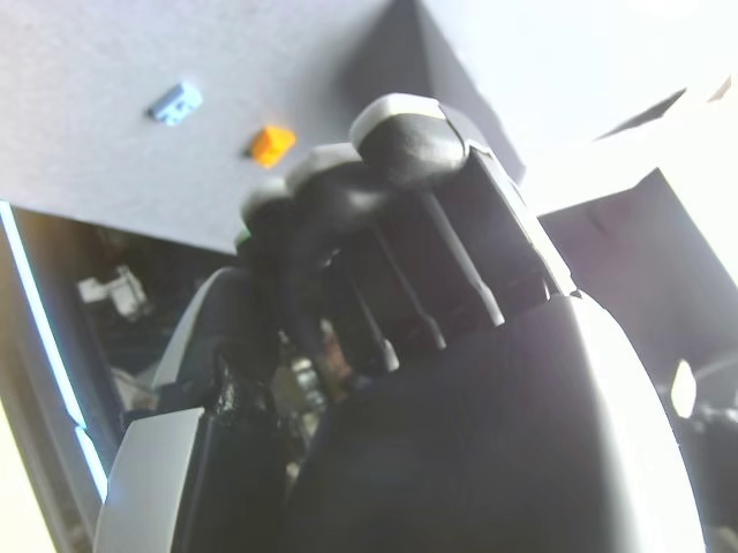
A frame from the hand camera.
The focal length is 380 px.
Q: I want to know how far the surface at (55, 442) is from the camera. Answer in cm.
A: Its depth is about 42.9 centimetres.
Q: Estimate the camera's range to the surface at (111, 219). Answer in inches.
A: Roughly 14.5 inches from the viewpoint.
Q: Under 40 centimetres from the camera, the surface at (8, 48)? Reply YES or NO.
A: YES.
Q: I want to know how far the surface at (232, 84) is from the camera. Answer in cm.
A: 29.1 centimetres, roughly.
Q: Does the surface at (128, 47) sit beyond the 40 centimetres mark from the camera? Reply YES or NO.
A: NO.
